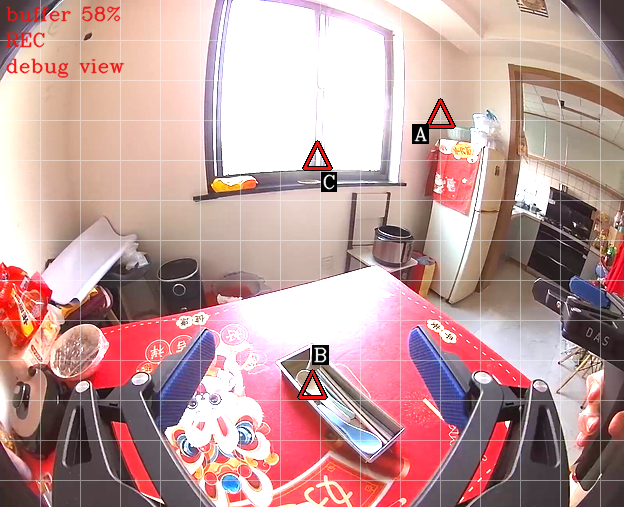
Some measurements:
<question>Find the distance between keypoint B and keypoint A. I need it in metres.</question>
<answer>Roughly 2.27 metres.</answer>
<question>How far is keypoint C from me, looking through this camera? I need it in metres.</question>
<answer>Roughly 1.51 metres.</answer>
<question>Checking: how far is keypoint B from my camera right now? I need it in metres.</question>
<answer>Roughly 0.44 metres.</answer>
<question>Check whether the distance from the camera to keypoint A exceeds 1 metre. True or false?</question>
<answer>True.</answer>
